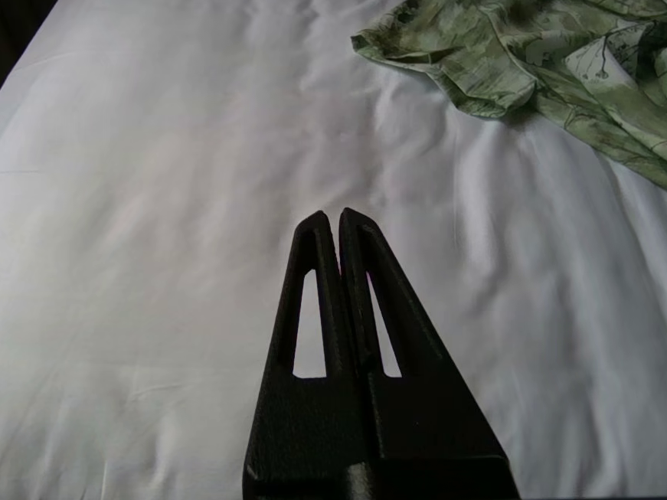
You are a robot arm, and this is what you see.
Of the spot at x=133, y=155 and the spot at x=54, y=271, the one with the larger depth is the spot at x=133, y=155.
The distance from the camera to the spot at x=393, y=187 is 15.8 in.
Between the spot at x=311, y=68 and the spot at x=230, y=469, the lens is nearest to the spot at x=230, y=469.
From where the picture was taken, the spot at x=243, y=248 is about 13.3 in away.
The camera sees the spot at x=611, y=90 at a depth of 17.5 in.
